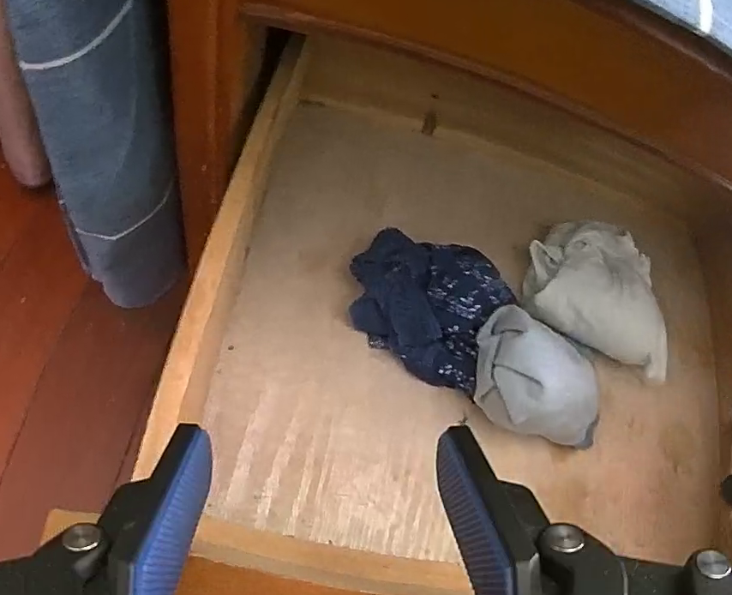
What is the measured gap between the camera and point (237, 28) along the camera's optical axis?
19.2cm

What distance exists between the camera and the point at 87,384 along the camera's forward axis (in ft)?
1.53

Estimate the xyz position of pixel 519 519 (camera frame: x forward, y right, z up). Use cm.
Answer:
(8.3, 2.7, -3.8)

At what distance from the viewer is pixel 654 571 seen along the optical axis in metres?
0.07

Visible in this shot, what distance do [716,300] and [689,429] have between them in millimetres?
111

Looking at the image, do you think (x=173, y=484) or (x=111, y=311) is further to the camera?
(x=111, y=311)

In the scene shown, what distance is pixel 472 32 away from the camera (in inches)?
6.81

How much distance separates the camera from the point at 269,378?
25.9 centimetres

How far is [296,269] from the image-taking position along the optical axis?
288 mm

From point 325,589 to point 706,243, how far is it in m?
0.41

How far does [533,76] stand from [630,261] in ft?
0.53

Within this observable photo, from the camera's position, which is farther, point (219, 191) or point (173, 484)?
point (219, 191)

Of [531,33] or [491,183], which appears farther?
[491,183]

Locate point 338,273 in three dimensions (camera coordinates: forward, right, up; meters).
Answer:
(0.294, -0.016, 0.014)

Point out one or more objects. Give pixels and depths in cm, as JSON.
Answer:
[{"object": "blue cloth", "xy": [92, 111], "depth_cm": 17.6}]

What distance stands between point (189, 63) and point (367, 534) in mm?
233

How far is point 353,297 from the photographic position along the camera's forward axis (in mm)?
290

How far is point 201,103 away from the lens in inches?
8.78
